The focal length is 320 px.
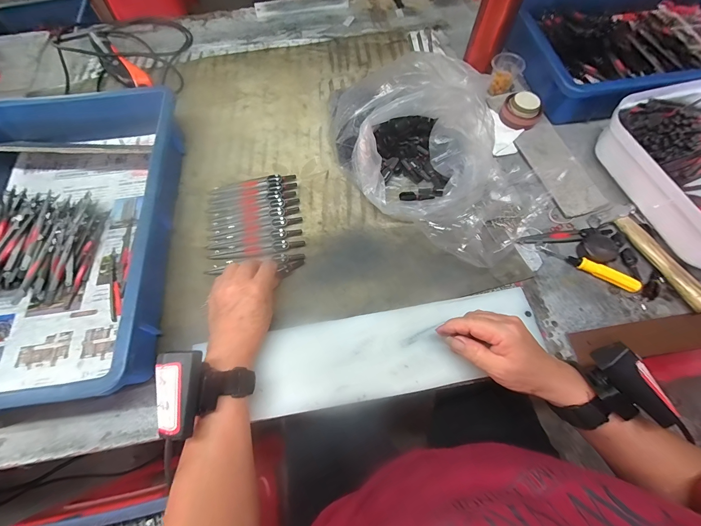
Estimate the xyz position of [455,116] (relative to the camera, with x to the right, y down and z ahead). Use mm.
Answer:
(143, -199, 432)

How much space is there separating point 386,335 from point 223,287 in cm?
19.2

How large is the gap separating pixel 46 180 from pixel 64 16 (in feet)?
2.832

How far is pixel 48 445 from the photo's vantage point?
1.128 feet

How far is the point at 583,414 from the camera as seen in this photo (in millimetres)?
297

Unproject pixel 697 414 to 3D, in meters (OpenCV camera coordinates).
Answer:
(0.983, 0.429, 0.901)

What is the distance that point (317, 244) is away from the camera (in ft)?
1.433

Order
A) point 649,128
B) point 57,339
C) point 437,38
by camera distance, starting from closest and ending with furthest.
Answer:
1. point 57,339
2. point 649,128
3. point 437,38

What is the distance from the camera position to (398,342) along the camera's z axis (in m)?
0.368

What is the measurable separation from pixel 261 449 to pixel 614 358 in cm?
74.5

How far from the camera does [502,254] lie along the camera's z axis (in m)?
0.417

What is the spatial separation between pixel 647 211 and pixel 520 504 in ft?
1.363

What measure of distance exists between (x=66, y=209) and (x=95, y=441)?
0.986 ft

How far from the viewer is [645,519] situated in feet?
0.664

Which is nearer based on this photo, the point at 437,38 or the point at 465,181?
the point at 465,181

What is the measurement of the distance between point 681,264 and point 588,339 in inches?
6.42

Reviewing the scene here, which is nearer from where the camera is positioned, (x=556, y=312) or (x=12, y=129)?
(x=556, y=312)

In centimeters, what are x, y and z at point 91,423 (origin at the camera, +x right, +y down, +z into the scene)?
(-28.4, 17.6, 34.9)

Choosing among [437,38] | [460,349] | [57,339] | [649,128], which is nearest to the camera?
[460,349]

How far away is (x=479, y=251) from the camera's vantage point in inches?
16.06

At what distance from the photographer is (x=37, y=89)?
0.587 m

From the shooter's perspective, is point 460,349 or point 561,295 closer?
point 460,349

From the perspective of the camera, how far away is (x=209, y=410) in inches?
11.00
